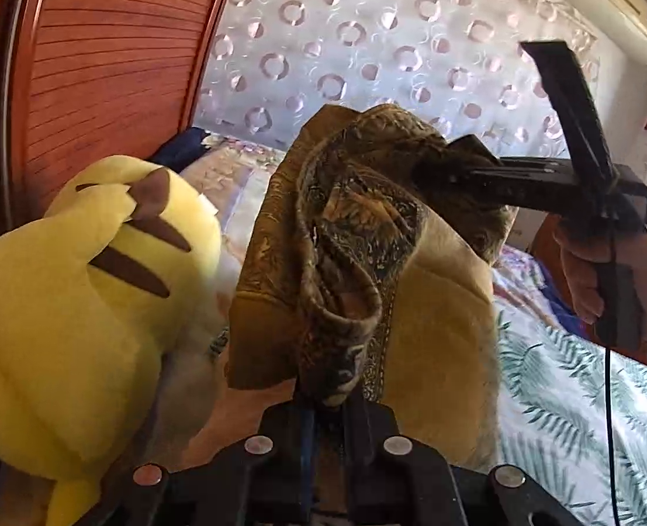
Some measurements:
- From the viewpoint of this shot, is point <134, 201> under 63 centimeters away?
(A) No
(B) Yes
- (B) Yes
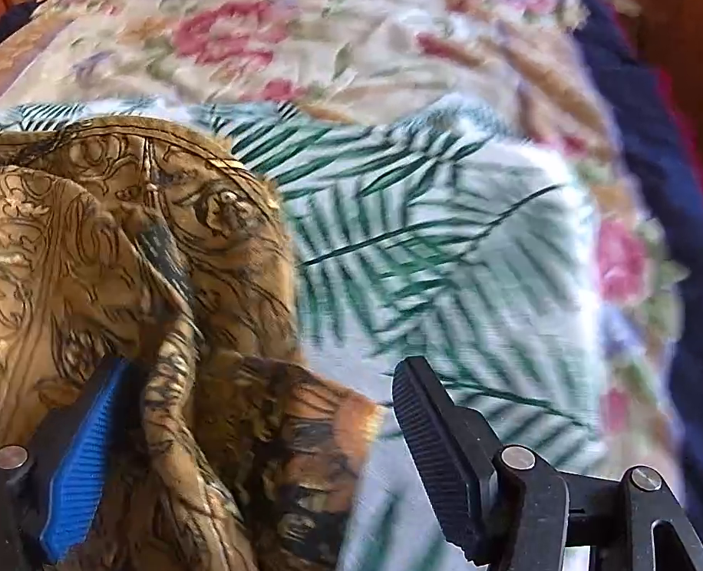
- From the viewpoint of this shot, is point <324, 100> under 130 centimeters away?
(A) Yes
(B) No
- (A) Yes
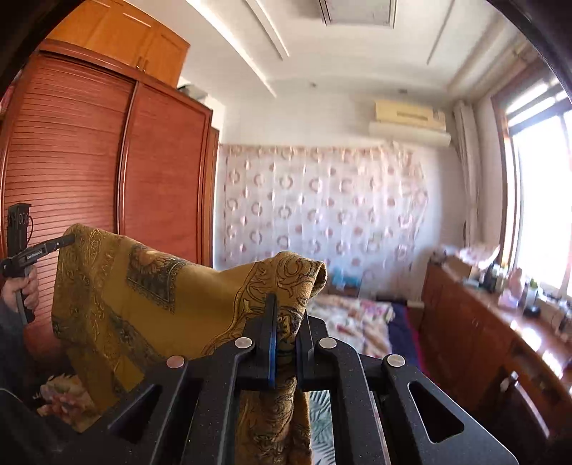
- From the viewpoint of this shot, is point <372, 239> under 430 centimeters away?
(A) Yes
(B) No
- (A) Yes
